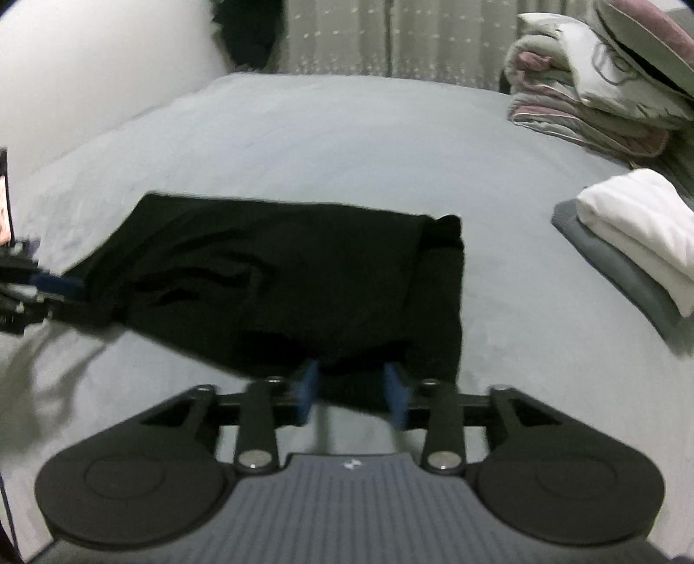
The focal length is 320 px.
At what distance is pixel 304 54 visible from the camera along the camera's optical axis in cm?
222.3

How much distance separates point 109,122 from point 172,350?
214.8 centimetres

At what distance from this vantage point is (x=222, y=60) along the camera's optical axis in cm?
211.3

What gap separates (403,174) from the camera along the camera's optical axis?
1.276 ft

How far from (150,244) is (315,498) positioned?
275 millimetres

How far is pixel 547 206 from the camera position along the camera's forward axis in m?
0.341

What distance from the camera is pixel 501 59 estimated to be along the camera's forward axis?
5.645 ft

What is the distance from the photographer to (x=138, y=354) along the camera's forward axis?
19.0 centimetres

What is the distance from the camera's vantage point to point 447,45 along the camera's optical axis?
1813 mm

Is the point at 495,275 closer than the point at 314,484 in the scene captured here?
No

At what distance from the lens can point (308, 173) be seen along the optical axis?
1.287 feet

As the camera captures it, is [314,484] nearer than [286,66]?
Yes

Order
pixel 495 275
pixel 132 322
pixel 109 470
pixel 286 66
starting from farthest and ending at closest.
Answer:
1. pixel 286 66
2. pixel 495 275
3. pixel 132 322
4. pixel 109 470

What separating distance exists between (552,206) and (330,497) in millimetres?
417

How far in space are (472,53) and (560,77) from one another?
1.752 meters

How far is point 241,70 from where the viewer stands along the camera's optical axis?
7.275 ft

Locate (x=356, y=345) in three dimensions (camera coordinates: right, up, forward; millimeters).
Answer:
(3, -27, 159)

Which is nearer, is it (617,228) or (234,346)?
(234,346)

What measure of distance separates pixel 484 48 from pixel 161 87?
2.334 metres

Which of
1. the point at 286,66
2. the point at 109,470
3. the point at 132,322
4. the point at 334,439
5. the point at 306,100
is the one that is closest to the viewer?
the point at 109,470

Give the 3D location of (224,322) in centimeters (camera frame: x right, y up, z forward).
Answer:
(-8.2, -2.0, 20.0)

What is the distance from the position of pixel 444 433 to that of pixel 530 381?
0.145 metres

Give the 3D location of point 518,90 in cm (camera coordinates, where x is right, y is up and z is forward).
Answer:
(44.8, 53.4, 66.0)
